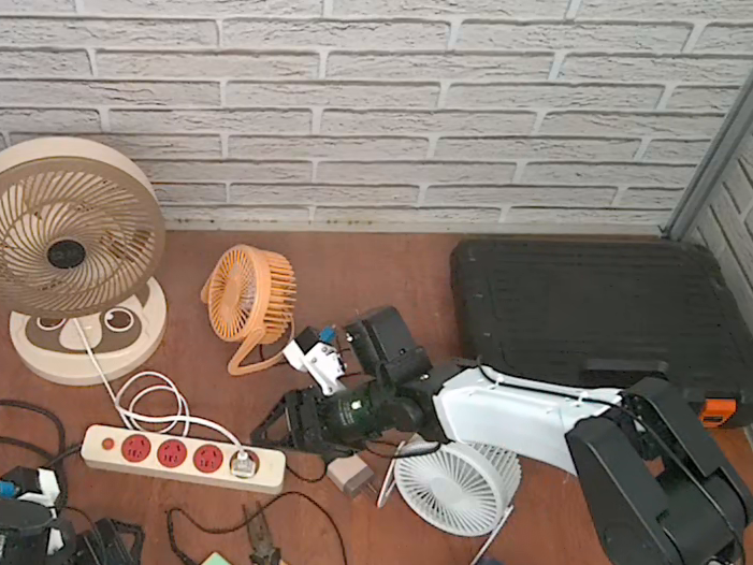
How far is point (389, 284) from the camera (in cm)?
116.5
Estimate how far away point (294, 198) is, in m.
1.226
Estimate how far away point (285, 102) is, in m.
1.089
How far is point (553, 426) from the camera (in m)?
0.588
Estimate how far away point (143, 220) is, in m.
0.905
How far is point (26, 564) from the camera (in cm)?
62.3
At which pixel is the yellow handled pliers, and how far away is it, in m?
(264, 560), 0.886 m
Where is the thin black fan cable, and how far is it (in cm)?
(191, 564), 87.8 cm
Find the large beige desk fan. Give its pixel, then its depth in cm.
(66, 235), 87.3 cm
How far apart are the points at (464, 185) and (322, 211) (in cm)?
22.3
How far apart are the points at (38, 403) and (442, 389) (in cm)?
56.2
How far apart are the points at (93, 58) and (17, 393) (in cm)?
46.0
